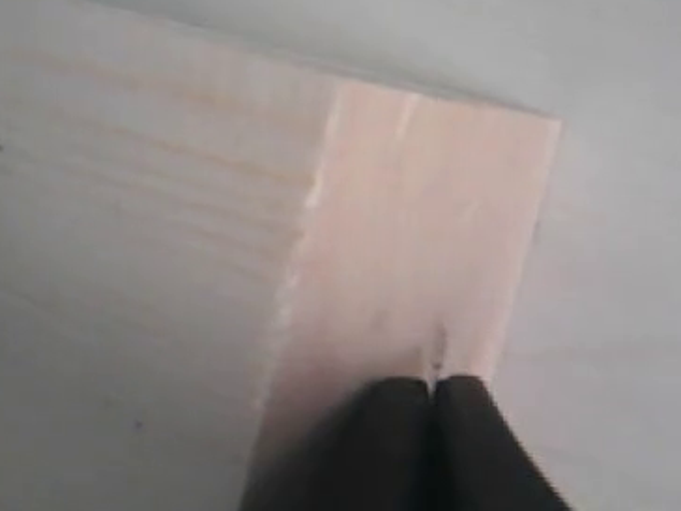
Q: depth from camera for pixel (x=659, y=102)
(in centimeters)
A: 15.3 cm or so.
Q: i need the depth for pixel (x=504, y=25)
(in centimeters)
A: It's about 16.6 cm away.
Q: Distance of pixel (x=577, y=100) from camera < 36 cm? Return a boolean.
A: True
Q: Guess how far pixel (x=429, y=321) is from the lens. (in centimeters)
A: It's about 13.3 cm away.
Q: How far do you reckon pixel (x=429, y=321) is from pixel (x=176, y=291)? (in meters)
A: I get 0.042 m.
